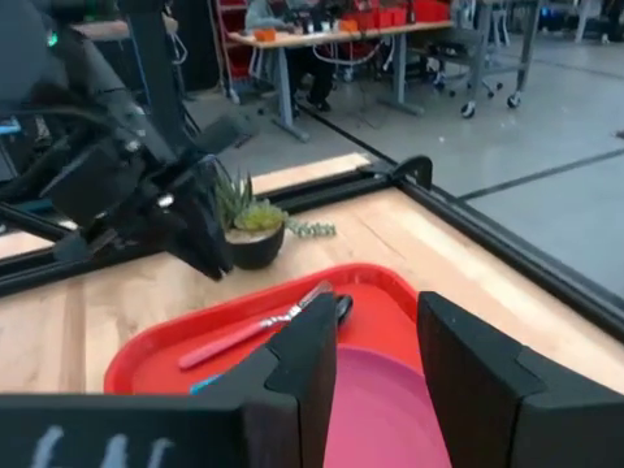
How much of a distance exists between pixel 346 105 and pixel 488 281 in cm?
392.8

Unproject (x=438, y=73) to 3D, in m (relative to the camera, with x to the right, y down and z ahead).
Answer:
(1.404, -1.773, 4.572)

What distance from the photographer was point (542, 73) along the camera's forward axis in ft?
15.470

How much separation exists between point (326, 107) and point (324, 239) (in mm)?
3695

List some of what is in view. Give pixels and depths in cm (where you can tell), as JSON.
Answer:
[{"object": "small potted plant", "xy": [247, 234], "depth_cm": 56.6}, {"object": "spoon", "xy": [345, 307]}, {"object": "fork", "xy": [258, 329], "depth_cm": 48.6}]

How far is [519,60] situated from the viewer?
4015mm

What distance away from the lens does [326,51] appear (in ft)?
12.084

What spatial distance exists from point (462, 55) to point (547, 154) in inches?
56.06

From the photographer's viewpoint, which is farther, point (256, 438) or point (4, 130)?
point (4, 130)

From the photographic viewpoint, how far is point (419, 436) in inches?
13.91

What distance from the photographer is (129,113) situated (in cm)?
30.0

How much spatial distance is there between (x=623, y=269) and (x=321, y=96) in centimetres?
285.1

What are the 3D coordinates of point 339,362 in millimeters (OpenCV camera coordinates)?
(28, 125, 410)

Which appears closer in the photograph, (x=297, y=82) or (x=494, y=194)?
(x=494, y=194)

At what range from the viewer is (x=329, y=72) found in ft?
12.281

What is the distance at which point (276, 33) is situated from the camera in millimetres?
3224

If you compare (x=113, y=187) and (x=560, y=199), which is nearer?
(x=113, y=187)

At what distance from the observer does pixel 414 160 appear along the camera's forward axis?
77.7 cm
